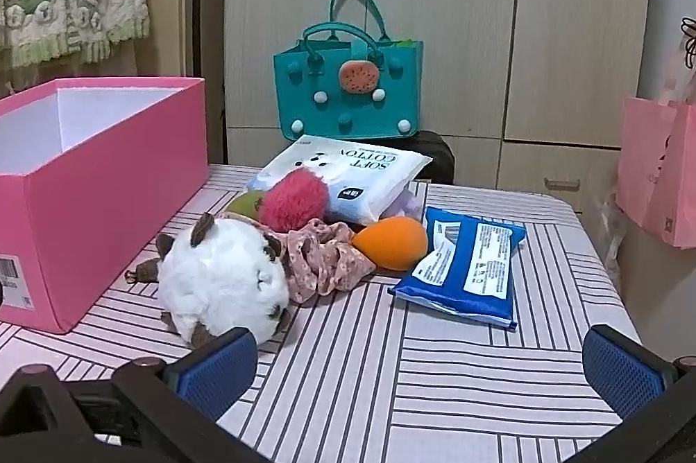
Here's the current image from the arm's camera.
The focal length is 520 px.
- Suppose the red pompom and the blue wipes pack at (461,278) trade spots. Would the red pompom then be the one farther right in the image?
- yes
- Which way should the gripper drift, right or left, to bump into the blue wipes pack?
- right
